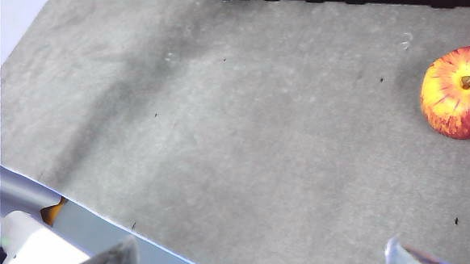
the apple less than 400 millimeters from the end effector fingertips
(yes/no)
Yes.

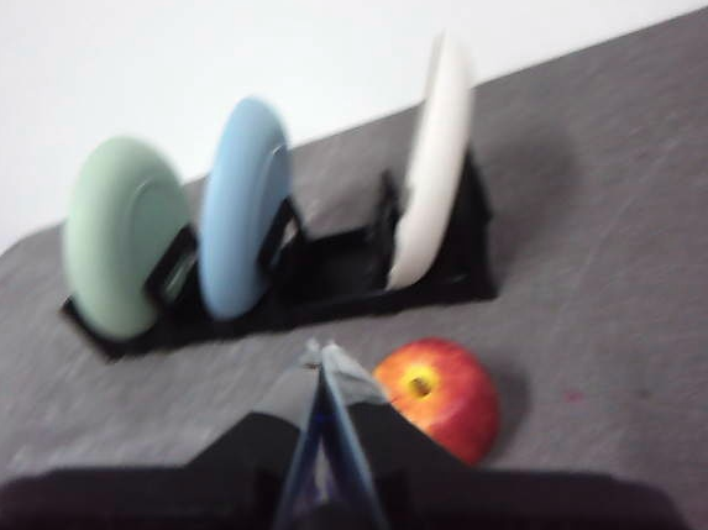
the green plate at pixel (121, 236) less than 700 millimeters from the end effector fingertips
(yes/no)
Yes.

